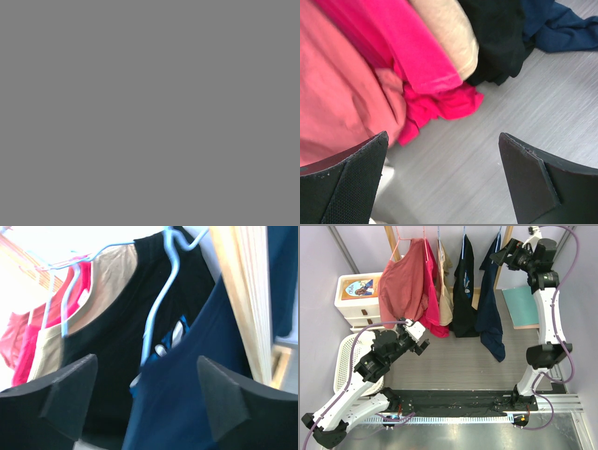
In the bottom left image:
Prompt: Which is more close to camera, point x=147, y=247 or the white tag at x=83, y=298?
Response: Point x=147, y=247.

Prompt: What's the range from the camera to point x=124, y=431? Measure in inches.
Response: 12.9 inches.

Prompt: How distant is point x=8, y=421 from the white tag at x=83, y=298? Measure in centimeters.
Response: 31.5 centimeters.

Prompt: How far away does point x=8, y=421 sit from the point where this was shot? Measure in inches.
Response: 2.3 inches.

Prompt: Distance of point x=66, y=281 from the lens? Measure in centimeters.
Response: 45.8 centimeters.

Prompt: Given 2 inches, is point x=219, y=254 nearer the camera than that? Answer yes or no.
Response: No.

